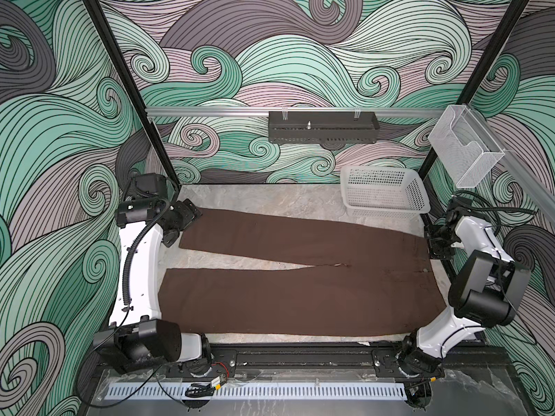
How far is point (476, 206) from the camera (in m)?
0.909
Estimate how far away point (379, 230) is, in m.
1.084
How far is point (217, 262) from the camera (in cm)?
97.3
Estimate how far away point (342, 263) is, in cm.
96.0
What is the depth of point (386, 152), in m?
1.171
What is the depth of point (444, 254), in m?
0.800
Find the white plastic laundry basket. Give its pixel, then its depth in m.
(367, 192), 1.216 m
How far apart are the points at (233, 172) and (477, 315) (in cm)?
105.1
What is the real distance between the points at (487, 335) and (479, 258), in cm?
58.2
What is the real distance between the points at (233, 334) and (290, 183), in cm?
72.3
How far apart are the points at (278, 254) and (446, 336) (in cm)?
59.0
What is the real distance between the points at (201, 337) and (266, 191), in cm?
71.1
